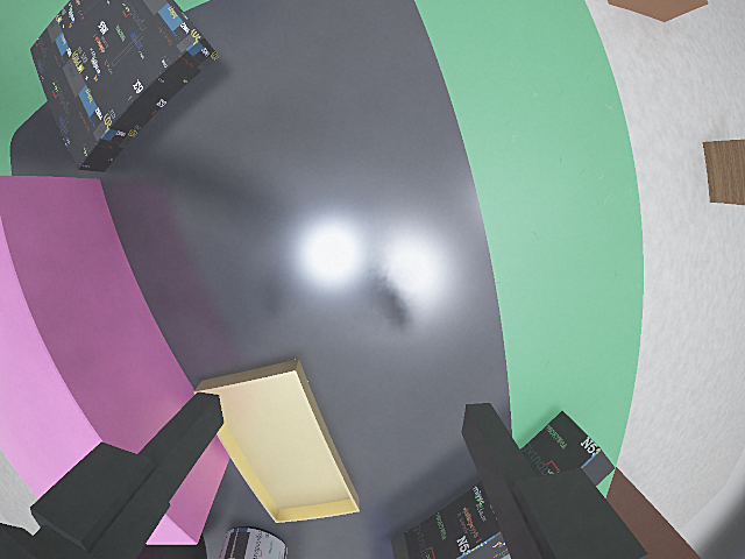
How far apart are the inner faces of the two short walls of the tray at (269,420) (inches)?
4 inches.
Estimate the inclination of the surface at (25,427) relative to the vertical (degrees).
90 deg.
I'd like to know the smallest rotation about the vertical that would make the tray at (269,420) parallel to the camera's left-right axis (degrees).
75 deg.
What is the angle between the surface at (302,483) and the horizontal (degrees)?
0 deg.
